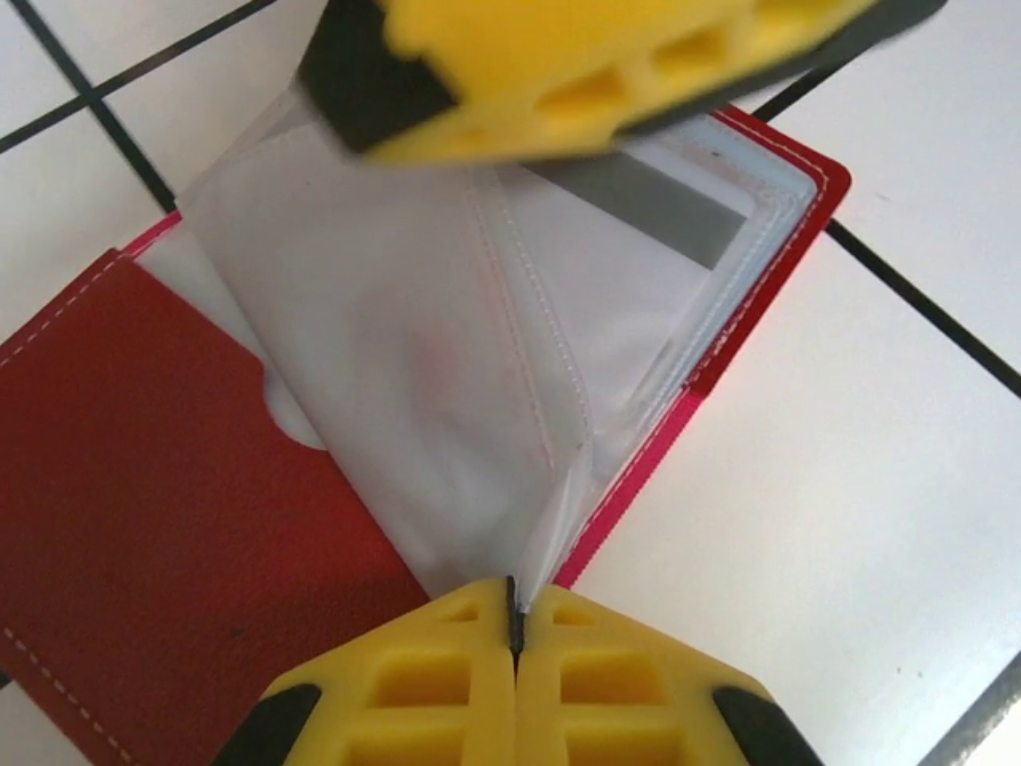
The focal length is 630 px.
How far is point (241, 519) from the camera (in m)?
0.104
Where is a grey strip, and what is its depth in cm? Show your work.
Location: (629, 190)
Opposite edges: (574, 160), (728, 244)
Span in pixels = sqrt((728 - 574)**2 + (244 - 160)**2) = 175 px
Physical span ~ 3.5 cm
Depth = focal length * physical span / span in pixels = 630 * 3.5 / 175 = 12.6 cm
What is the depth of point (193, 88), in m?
0.141
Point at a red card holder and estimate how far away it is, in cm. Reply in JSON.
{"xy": [193, 551], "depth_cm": 10.3}
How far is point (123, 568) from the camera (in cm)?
10.2
